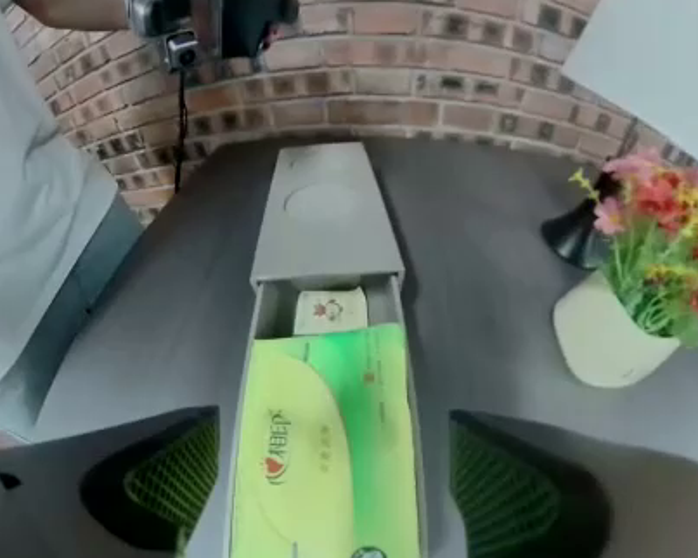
As the crow flies, the flat bright-green tissue pack at x=326, y=453 to the point at x=265, y=158 is 522 mm.
As the crow flies, the point at x=241, y=501 to the point at x=290, y=352 is 92 mm.
As the crow flies, the point at x=407, y=418 to the point at x=362, y=442 is 26 mm.
As the crow flies, the point at x=210, y=116 to the point at x=189, y=449 is 687 mm.
The point at x=265, y=158 has a depth from the camera of 487 mm.
The camera sees the flat bright-green tissue pack at x=326, y=453 at a depth of 117 mm.
